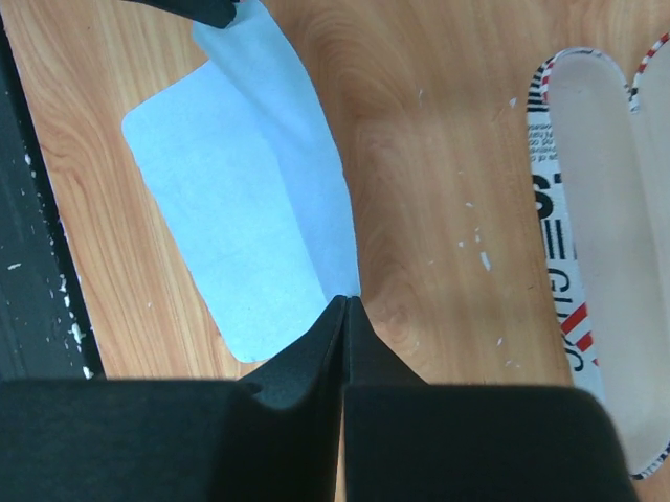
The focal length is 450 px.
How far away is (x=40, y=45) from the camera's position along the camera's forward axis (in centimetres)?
23.9

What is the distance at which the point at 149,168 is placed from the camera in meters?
0.233

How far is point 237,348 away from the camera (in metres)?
0.234

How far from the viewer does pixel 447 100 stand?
19.5 cm

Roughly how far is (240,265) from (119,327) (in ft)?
0.263

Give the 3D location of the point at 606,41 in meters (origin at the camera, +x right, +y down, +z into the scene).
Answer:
(0.112, -0.087, 0.177)

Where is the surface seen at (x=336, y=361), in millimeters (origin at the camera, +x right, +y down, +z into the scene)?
(1, 24, 99)

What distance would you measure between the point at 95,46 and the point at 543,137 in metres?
0.218

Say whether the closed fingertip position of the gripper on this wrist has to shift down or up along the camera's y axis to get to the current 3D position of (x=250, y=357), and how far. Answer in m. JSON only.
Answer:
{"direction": "down", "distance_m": 0.035}

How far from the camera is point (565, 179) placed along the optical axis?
0.146 meters

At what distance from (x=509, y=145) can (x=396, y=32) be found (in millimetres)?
71

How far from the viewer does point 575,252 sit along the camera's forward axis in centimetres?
14.5

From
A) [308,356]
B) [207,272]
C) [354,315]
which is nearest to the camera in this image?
[308,356]

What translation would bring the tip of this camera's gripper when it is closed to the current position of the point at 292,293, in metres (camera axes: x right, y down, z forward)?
(-0.025, 0.002, 0.074)

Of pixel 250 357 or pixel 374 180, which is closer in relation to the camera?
pixel 374 180

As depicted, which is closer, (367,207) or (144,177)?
(367,207)

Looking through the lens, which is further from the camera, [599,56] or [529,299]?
[529,299]

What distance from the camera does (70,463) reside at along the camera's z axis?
0.104ft

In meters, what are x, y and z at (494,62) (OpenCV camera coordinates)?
(0.069, -0.082, 0.189)

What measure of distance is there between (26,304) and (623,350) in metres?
0.302

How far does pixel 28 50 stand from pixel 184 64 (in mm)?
88

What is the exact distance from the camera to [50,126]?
0.244 metres

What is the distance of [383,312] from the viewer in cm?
21.5

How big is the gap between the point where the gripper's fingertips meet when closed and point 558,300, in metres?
0.075

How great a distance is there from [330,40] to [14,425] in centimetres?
20.3

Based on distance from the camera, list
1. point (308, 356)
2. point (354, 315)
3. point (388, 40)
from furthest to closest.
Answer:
point (388, 40) > point (354, 315) > point (308, 356)

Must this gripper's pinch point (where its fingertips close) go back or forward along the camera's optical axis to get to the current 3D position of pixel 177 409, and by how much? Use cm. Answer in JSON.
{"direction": "back", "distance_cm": 11.6}
